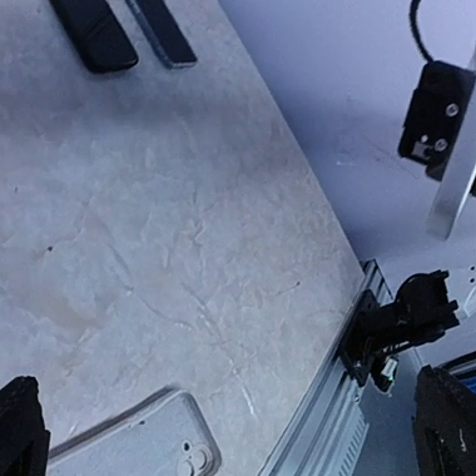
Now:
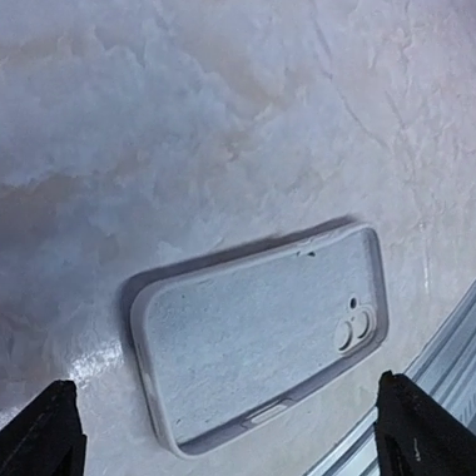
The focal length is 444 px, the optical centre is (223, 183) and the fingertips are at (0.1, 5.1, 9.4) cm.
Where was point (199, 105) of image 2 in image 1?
[38, 343]
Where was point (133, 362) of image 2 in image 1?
out of view
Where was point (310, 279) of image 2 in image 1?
[145, 439]
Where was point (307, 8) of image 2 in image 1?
[105, 239]
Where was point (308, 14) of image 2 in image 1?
[107, 244]
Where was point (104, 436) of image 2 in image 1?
out of view
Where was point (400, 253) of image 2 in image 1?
[220, 399]
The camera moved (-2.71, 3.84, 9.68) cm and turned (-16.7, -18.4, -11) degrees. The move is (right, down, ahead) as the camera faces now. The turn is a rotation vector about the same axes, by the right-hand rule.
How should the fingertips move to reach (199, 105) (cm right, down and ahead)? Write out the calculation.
Match in image 1: (38, 343)
Lens distortion: too large to triangulate
Estimated depth ≈ 18.6 cm
Right of the camera = (x - centre x) * depth / focal length = (199 - 223) * 18.6 / 444 = -1.0 cm
Down from the camera = (y - centre y) * depth / focal length = (105 - 183) * 18.6 / 444 = -3.3 cm
From the fingertips = (right, down, depth) - fingertips = (-1.0, -3.3, 18.6) - (0.1, 5.1, 9.4) = (-1.1, -8.4, 9.2) cm
Would the fingertips close on that exact spot? no
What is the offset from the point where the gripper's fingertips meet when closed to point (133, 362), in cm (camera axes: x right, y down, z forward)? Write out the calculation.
Match in image 1: out of view, so can't triangulate
Estimated depth ≈ 15.6 cm
Right of the camera ≈ -3.4 cm
Down from the camera ≈ 6.8 cm
From the fingertips = (right, down, depth) - fingertips = (-3.4, 6.8, 15.6) - (0.1, 5.1, 9.4) = (-3.5, 1.7, 6.2) cm
Would the fingertips close on that exact spot? no
